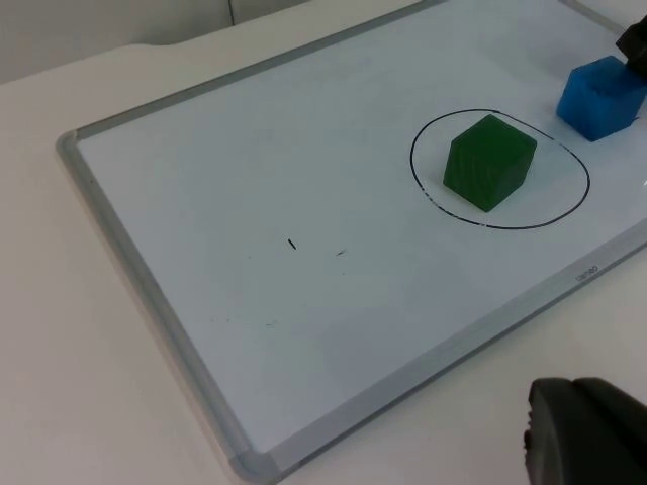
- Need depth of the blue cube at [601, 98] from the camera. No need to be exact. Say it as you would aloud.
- Five hundred forty-five millimetres
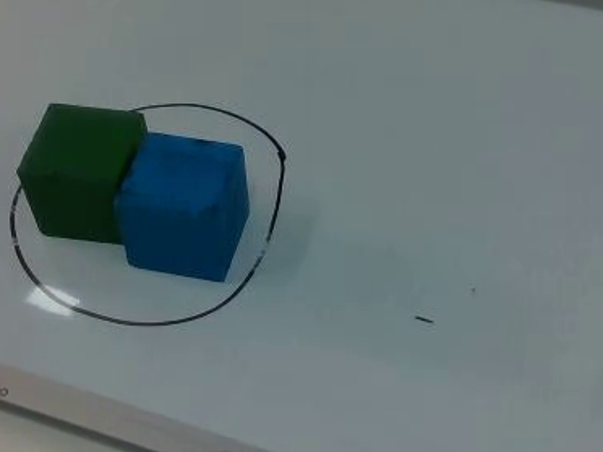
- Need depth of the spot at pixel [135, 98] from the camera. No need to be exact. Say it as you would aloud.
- Five hundred eighty-two millimetres
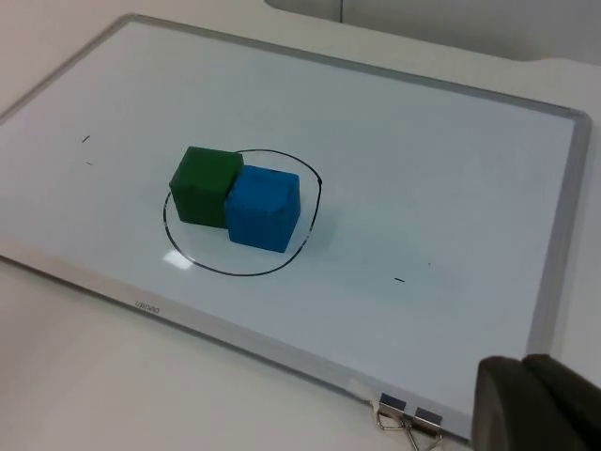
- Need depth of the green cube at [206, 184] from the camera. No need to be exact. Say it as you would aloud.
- Four hundred seventy-three millimetres
